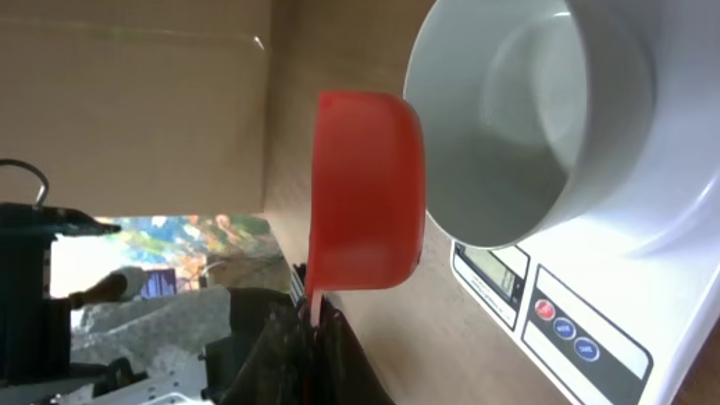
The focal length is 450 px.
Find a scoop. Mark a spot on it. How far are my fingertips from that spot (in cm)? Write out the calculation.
Where the fingertips would meet: pixel (315, 332), depth ≈ 9.5 cm
Scoop: pixel (367, 206), depth ≈ 10.5 cm
Forward = object depth − fingertip depth = 10.5 − 9.5 = 1.0 cm
Right of the fingertips ≈ 1.2 cm
Down from the fingertips ≈ -2.5 cm
Distance = √(forward² + right² + down²) = √(1.0² + 1.2² + (-2.5)²) = 2.9 cm
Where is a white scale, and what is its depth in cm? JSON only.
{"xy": [608, 292], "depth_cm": 20.3}
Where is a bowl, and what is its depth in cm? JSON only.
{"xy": [528, 92], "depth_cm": 22.0}
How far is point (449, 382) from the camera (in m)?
0.362
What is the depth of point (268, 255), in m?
2.796
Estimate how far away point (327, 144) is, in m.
0.110
